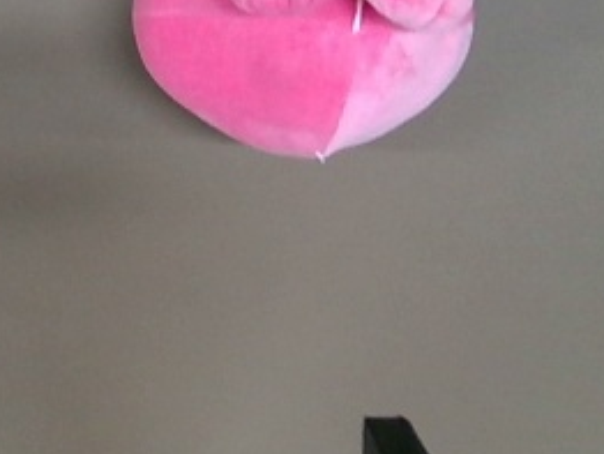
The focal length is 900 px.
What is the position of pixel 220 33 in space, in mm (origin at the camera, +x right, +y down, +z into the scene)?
(-41, -97, 443)

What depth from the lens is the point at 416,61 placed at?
0.44 m

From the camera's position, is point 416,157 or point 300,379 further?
point 300,379

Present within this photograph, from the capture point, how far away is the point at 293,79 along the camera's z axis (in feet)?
1.45

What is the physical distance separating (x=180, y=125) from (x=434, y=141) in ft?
0.55

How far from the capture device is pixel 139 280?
2.032ft

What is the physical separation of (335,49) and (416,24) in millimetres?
41

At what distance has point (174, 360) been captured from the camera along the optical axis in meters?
0.64

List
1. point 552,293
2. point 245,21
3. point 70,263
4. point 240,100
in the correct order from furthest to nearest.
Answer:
point 552,293 > point 70,263 > point 240,100 > point 245,21

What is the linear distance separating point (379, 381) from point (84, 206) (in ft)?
0.80

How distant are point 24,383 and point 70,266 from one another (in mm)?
98

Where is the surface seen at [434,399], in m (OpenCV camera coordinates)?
(0.091, 0.121, 0.677)

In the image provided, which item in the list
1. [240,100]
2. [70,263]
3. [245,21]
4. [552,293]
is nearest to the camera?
[245,21]

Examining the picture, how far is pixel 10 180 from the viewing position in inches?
22.97

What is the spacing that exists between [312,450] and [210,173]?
22.2 centimetres

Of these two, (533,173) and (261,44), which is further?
(533,173)

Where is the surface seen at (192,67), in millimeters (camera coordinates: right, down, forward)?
(-58, -85, 469)

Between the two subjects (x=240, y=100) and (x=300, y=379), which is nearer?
(x=240, y=100)

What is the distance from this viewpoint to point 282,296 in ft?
2.09

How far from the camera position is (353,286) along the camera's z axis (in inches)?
25.18

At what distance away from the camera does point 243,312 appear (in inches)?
25.06

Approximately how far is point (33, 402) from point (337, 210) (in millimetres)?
258

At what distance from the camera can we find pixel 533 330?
2.186ft
